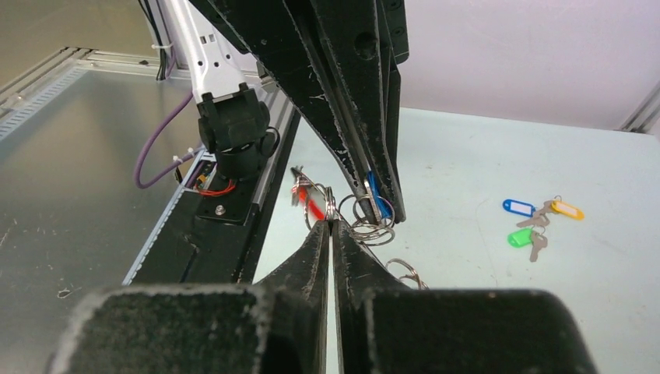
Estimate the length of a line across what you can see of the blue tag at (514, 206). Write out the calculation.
True size ≈ 4.8 cm
Edge pixels: (502, 203), (534, 211)
Size in the image = √((534 - 502)² + (211 - 203)²) = 33 px
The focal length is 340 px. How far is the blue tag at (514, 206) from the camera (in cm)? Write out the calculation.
Depth = focal length · true size / size in the image = 340 · 4.8 / 33 = 49.5 cm
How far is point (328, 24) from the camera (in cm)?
10.7
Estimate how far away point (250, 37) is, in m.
0.109
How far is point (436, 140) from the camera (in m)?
0.620
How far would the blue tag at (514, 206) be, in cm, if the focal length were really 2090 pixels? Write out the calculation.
Depth = focal length · true size / size in the image = 2090 · 4.8 / 33 = 304.0 cm
